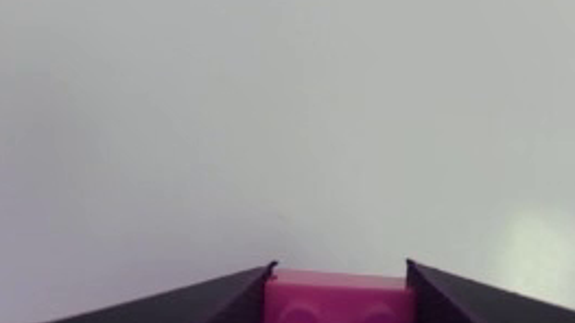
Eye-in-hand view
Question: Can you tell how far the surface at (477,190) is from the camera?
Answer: 6.6 in

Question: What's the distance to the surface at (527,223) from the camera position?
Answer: 6.5 in

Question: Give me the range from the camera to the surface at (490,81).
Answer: 6.9 in

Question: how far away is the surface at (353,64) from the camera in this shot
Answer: 7.0 in

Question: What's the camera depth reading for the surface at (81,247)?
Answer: 6.6 in

